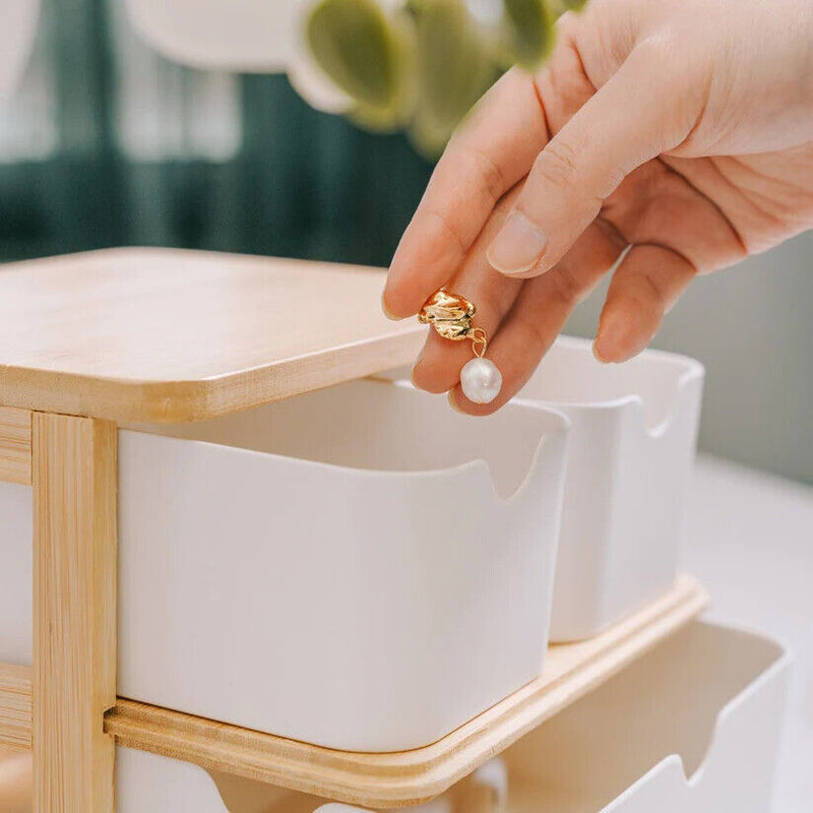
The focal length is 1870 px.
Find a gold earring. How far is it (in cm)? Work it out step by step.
Location: (458, 330)
Edge pixels: (437, 291), (493, 399)
Apparent size = sqrt((493 - 437)**2 + (399 - 291)**2) = 122 px
Physical size ~ 3.0 cm
Depth = focal length * physical size / apparent size = 1870 * 3.0 / 122 = 46.0 cm
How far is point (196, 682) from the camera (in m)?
0.470
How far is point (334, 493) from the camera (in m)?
0.450
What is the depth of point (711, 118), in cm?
45.3
